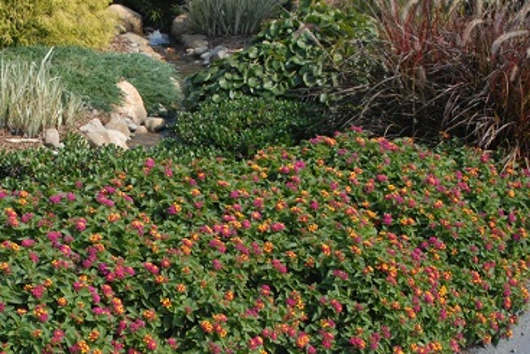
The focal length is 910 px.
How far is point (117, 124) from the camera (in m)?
9.023
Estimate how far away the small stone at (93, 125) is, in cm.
858.6
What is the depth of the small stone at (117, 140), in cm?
853.9
